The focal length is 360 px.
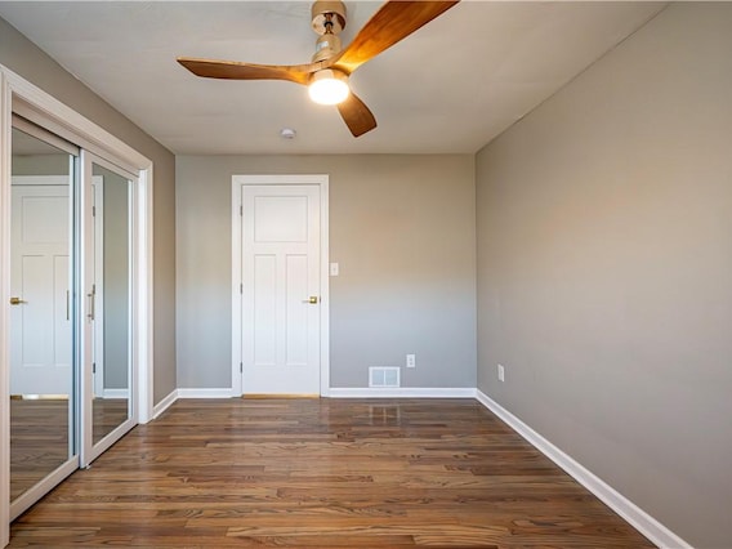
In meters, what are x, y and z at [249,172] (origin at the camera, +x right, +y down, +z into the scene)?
(-1.13, -0.98, 3.43)

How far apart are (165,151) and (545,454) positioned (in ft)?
12.6

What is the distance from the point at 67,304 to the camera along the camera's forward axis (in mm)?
2051

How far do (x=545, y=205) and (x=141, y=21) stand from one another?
245 cm

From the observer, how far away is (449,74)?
6.84ft

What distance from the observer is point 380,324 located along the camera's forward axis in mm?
3519

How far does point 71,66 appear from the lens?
1870 millimetres

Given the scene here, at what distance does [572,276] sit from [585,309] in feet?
0.70

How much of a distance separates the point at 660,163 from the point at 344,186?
2395 mm

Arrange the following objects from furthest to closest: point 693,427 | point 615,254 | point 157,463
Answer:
point 157,463
point 615,254
point 693,427

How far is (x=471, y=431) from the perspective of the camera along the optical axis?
2810 millimetres

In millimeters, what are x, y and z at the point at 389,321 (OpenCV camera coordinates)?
(221, 455, 3522)

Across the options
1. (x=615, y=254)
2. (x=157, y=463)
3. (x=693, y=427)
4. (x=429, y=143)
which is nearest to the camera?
(x=693, y=427)

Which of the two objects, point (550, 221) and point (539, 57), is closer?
point (539, 57)

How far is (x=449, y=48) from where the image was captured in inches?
72.3

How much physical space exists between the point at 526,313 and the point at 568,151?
3.69 ft

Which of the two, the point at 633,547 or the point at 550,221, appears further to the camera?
the point at 550,221

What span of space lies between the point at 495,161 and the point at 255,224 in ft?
7.33

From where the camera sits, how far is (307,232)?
3.48 m

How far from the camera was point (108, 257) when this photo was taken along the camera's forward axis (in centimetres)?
245

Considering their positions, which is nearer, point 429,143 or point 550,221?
point 550,221

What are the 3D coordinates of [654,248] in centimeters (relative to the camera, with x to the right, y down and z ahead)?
(127, -12, 168)

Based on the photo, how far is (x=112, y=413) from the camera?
2489mm
